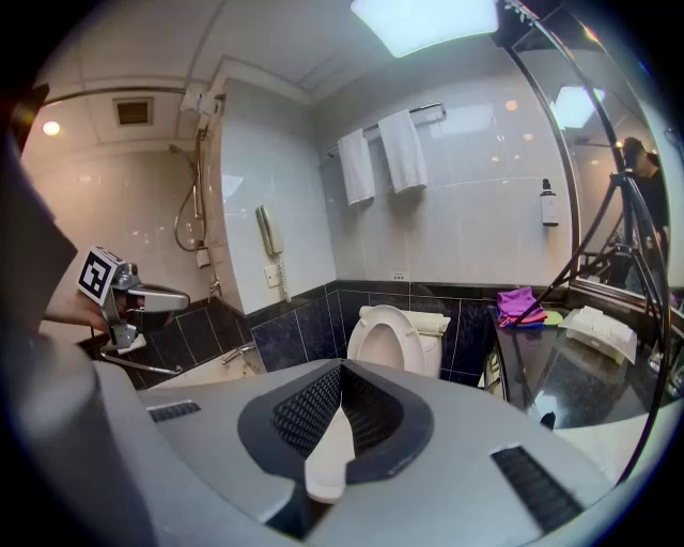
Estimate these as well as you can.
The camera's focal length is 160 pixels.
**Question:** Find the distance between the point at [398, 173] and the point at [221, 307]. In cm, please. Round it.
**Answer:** 134 cm

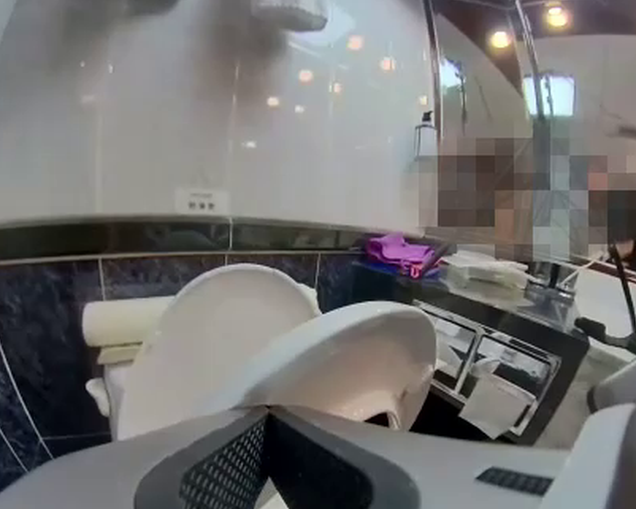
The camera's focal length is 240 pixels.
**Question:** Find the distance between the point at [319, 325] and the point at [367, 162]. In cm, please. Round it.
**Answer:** 60 cm

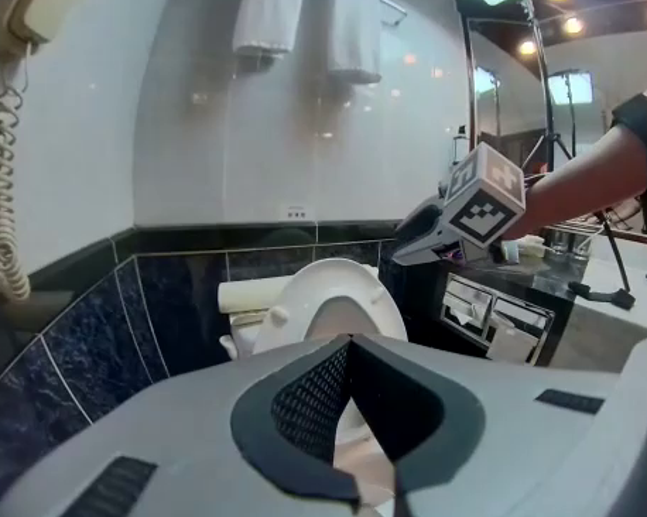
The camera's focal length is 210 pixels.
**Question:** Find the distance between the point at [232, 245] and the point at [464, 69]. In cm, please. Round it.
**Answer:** 117 cm

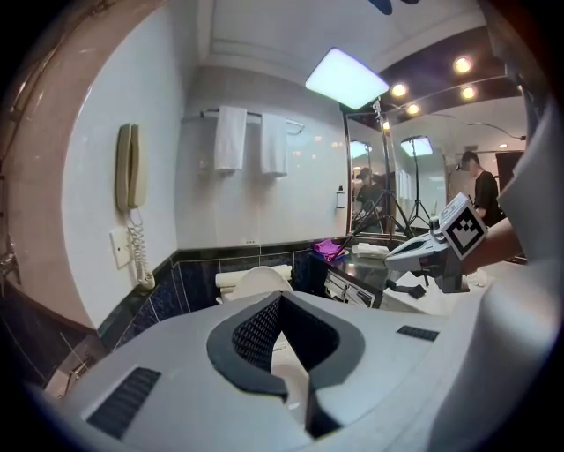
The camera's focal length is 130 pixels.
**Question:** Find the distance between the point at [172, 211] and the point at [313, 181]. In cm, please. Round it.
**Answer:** 84 cm

